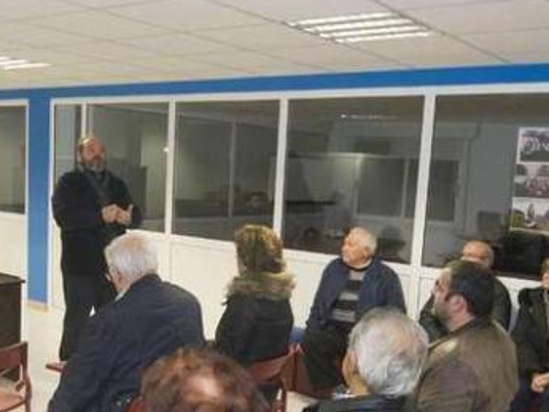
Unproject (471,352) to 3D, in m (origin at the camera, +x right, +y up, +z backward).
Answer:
(0.77, -0.58, -2.79)

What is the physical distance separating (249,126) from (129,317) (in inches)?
151

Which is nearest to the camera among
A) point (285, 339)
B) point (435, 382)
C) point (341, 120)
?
point (435, 382)

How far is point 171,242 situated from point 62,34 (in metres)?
2.75

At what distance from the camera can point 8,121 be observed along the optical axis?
8.04 metres

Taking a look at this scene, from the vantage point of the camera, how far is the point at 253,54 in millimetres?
4835

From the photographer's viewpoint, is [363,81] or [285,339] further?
[363,81]

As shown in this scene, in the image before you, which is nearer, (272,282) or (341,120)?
(272,282)

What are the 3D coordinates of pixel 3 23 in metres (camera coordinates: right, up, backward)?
(-1.55, 1.03, -4.02)

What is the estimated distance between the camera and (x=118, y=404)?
2.67m

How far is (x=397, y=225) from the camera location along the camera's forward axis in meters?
5.47

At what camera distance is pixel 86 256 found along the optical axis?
16.1 feet

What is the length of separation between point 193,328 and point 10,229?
5761 millimetres

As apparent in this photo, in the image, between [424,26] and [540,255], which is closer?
[424,26]

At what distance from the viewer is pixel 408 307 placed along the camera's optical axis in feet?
17.2

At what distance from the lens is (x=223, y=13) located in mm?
3596

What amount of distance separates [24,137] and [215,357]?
6.89 meters

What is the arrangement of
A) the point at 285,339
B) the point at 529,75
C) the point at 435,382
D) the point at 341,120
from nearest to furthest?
1. the point at 435,382
2. the point at 285,339
3. the point at 529,75
4. the point at 341,120

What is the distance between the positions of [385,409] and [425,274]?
3391 mm

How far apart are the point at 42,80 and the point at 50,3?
3510 millimetres

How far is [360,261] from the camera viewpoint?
4.53 m

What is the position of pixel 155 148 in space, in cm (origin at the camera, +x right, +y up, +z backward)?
(-122, 57, -714)

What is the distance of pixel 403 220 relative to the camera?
213 inches
